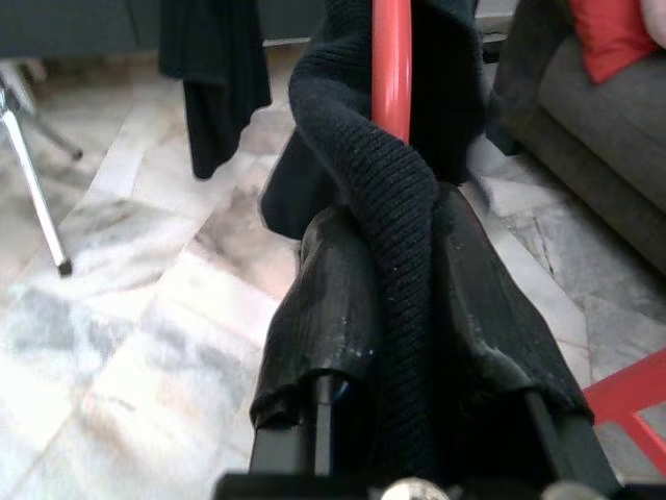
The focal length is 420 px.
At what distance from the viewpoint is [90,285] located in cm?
92.0

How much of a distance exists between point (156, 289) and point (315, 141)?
3.064 feet

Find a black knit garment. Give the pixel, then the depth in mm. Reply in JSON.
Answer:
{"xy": [384, 198], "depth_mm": 66}

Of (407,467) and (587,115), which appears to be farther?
(587,115)

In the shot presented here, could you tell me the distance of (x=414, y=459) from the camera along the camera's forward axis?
6.2cm

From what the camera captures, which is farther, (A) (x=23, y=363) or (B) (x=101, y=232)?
(B) (x=101, y=232)

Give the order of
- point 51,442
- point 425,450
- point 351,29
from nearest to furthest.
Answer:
point 425,450, point 351,29, point 51,442

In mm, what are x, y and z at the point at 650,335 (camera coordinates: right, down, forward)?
(732, 207, 943)

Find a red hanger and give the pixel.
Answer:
(390, 63)

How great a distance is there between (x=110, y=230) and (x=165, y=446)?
0.56m

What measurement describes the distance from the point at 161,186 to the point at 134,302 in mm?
384

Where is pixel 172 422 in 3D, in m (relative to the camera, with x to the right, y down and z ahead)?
(-0.282, 0.315, 0.739)

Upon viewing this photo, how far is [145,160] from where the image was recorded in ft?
4.02

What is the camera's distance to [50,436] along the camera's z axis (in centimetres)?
71.3

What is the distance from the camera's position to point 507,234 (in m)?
1.12

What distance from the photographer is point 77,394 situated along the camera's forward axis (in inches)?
30.07

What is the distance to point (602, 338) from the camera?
0.93 m

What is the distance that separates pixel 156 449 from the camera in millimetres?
709
